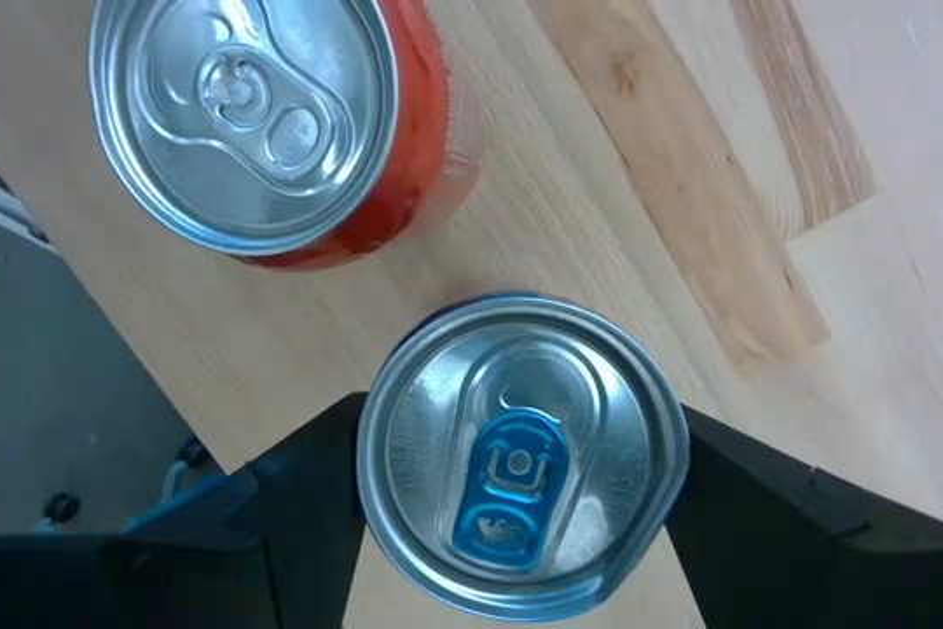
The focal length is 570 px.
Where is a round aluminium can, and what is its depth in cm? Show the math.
Location: (521, 439)
Edge pixels: (374, 384), (659, 527)
Span in the image = √((659 − 374)² + (527 − 384)²) = 319 px
True span ≈ 5.0 cm
Distance from the camera = focal length × true span / span in the image = 570 × 5.0 / 319 = 8.9 cm
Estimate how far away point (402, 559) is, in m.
0.088
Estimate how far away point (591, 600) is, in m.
0.089
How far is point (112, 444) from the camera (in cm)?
132.0
